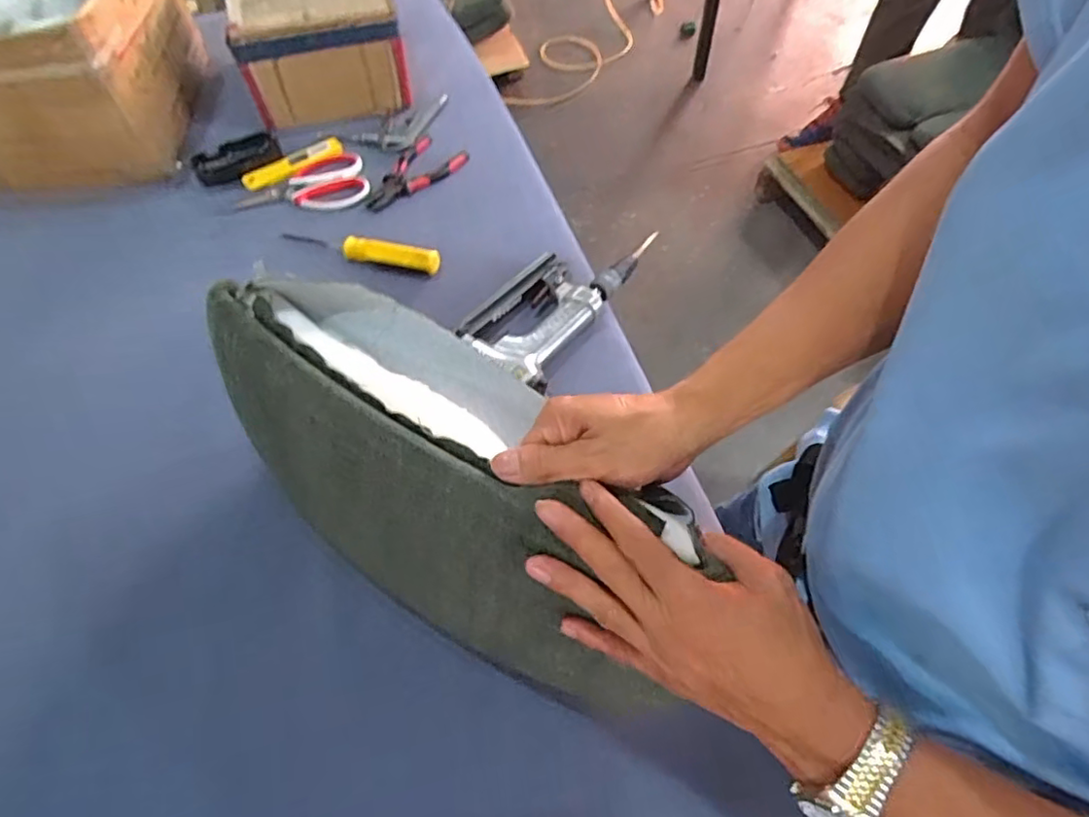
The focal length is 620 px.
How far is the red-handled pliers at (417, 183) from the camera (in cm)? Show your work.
Opposite edges: (368, 210), (465, 151)
Actual size across the view ≈ 14.9 cm
Size in pixels = √((465 − 368)² + (210 − 151)²) = 114 px
Depth = focal length × actual size / size in pixels = 620 × 14.9 / 114 = 81.0 cm
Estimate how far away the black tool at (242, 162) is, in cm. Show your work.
Opposite edges: (195, 175), (278, 141)
Actual size across the view ≈ 12.0 cm
Size in pixels = √((278 − 195)² + (175 − 141)²) = 90 px
Depth = focal length × actual size / size in pixels = 620 × 12.0 / 90 = 82.7 cm
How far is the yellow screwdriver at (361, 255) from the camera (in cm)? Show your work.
Opposite edges: (281, 234), (440, 264)
Actual size across the view ≈ 19.1 cm
Size in pixels = √((440 − 281)² + (264 − 234)²) = 162 px
Depth = focal length × actual size / size in pixels = 620 × 19.1 / 162 = 73.1 cm
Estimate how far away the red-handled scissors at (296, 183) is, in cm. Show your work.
Opposite edges: (234, 205), (363, 171)
Actual size across the view ≈ 17.5 cm
Size in pixels = √((363 − 234)² + (205 − 171)²) = 133 px
Depth = focal length × actual size / size in pixels = 620 × 17.5 / 133 = 81.6 cm
